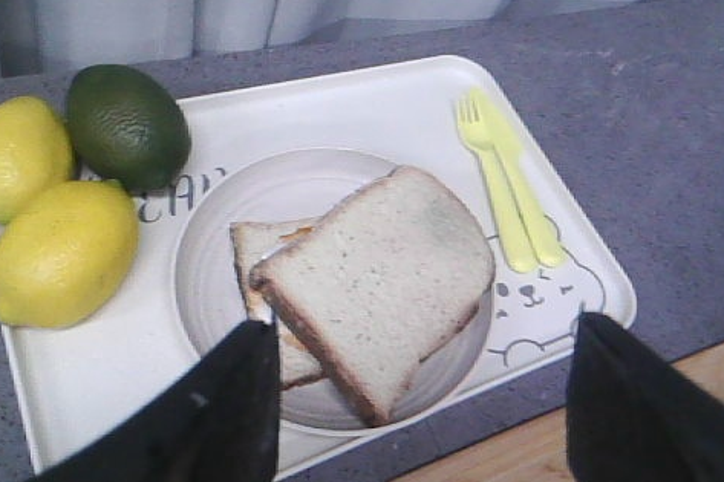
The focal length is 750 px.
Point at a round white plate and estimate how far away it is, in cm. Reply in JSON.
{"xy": [300, 184], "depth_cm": 52.1}
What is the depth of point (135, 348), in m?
0.42
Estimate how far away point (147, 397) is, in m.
0.41
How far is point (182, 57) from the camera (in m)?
0.56
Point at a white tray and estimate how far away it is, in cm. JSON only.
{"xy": [81, 377], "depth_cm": 40.1}
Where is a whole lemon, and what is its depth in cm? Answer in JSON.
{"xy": [61, 257], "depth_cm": 37.9}
